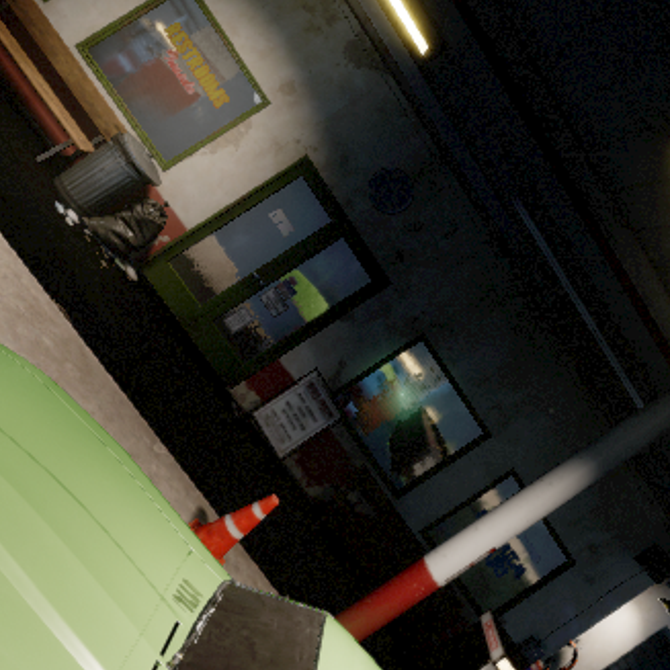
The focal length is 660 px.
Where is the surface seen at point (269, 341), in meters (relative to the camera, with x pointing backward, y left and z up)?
(-8.95, 0.77, -0.08)

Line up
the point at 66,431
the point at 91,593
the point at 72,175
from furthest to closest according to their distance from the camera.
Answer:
the point at 72,175, the point at 66,431, the point at 91,593

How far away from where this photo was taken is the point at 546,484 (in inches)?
196

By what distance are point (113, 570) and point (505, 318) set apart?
21.9ft

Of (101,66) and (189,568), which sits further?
(101,66)

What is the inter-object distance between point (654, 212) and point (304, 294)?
539 cm

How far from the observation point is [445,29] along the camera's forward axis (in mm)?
6041

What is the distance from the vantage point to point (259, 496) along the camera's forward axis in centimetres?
767

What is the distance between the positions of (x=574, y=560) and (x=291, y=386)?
471 centimetres

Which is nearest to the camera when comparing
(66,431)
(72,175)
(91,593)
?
(91,593)

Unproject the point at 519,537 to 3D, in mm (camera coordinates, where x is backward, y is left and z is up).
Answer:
(-9068, -2670, -2895)

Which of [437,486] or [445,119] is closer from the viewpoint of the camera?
[445,119]

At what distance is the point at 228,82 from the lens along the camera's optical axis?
8496 millimetres

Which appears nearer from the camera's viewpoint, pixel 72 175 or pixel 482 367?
pixel 72 175

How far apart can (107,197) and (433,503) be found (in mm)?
5612

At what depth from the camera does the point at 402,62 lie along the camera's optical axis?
318 inches

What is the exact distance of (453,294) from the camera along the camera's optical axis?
8611 mm

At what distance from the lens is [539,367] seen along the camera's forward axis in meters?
8.67

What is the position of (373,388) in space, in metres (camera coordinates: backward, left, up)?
(-8.90, -0.59, -0.71)

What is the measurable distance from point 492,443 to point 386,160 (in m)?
4.07

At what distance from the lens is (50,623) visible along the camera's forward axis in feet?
8.04

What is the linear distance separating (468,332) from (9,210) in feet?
17.2

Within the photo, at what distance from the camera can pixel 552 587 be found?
9.08 meters
